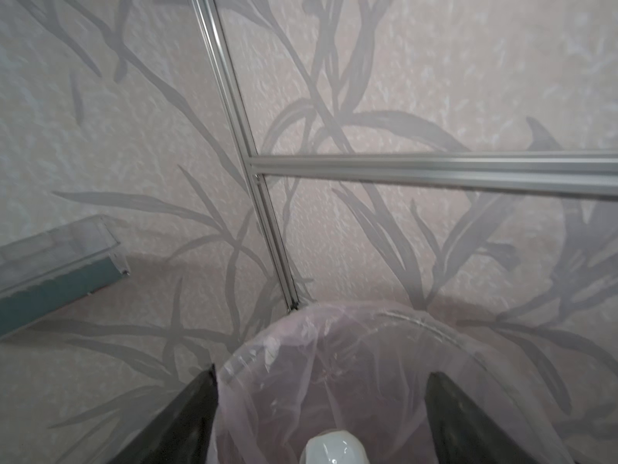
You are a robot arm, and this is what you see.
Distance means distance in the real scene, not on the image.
Point (161,427) lies at a distance from point (498,126) of about 14.2 in.
Measured from the camera, point (452,332) is 9.2 in away.
Of point (124,293) and point (498,126), the shallower in depth is point (498,126).
The camera is separated from point (508,272) by 13.2 in.
